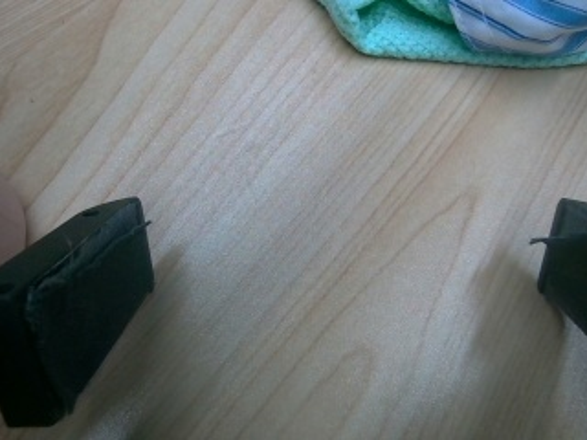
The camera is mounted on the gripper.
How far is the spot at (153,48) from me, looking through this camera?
12.7 centimeters

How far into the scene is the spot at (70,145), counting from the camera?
11.4 centimeters

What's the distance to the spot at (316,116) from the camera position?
11.4 centimeters

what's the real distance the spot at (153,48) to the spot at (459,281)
11.3 centimeters

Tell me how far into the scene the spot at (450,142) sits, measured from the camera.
10.9 centimeters

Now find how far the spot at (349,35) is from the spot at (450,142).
4.5 centimeters

